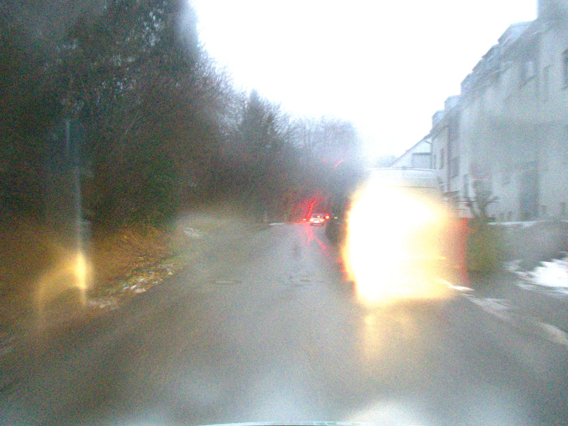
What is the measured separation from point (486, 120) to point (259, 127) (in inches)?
722

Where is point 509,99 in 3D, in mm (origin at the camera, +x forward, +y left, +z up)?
(28927, -11403, 5457)

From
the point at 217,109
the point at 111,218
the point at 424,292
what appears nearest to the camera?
the point at 424,292

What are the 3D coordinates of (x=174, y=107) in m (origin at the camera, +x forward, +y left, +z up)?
(14.69, 2.82, 2.57)

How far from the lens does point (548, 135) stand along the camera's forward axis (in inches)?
936

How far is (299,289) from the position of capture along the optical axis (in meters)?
11.5

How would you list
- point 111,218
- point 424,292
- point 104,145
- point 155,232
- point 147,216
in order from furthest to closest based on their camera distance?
point 155,232, point 147,216, point 111,218, point 104,145, point 424,292

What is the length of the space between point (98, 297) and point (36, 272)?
2302 mm

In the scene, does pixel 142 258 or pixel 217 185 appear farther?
pixel 217 185

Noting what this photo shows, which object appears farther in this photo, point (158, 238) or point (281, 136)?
point (281, 136)

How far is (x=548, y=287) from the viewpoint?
12.4 m

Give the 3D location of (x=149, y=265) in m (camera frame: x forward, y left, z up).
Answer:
(16.38, 3.85, -1.41)

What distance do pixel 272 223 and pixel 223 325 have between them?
213ft

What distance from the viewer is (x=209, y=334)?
7.30 m

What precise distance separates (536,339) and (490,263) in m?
6.93

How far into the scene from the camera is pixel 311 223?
69281 mm

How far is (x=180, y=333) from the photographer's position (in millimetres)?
7221

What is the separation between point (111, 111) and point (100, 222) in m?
3.58

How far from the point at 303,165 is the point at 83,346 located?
42.9 m

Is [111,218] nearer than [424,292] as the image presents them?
No

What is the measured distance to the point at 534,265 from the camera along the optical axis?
44.5 ft

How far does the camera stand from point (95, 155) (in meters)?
13.7

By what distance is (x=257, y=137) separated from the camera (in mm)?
44940
